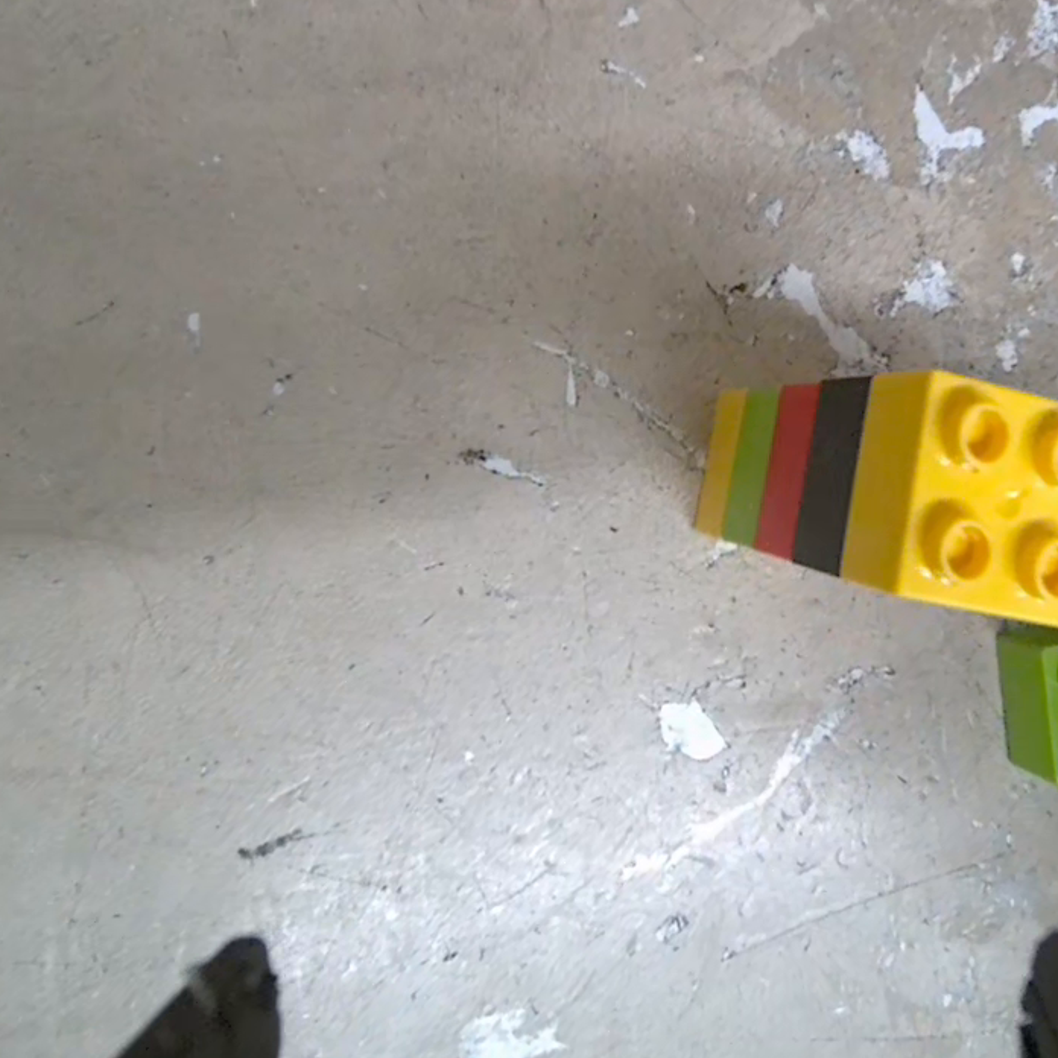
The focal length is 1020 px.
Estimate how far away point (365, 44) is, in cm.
21.8
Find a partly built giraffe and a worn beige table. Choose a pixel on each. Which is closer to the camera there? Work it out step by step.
Partly built giraffe: at (902, 505), depth ≈ 14.9 cm
Worn beige table: at (19, 312), depth ≈ 19.9 cm
Depths: 14.9 < 19.9
Answer: partly built giraffe
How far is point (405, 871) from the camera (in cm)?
22.0
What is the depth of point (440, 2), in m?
0.223
